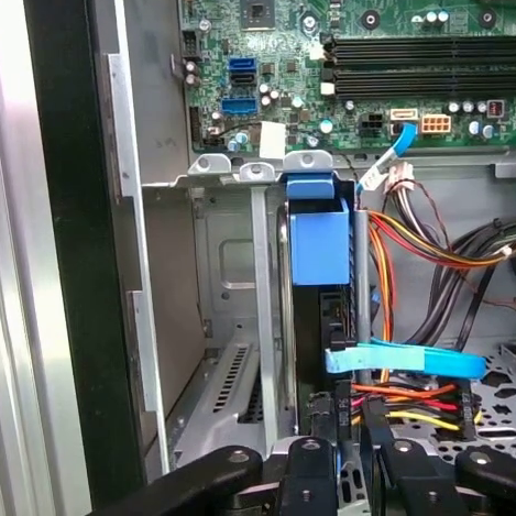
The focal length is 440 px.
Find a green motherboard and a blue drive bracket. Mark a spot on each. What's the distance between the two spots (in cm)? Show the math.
Green motherboard: at (335, 64), depth ≈ 27.2 cm
Blue drive bracket: at (320, 252), depth ≈ 15.8 cm
Difference in the image plane ≈ 12.0 cm
Depth difference = 27.2 - 15.8 = 11.4 cm
Distance = √(difference in the image plane² + depth difference²) = √(12.0² + 11.4²) = 16.6 cm
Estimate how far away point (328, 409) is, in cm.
16.4
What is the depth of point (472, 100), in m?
0.28
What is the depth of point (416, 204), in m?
0.30
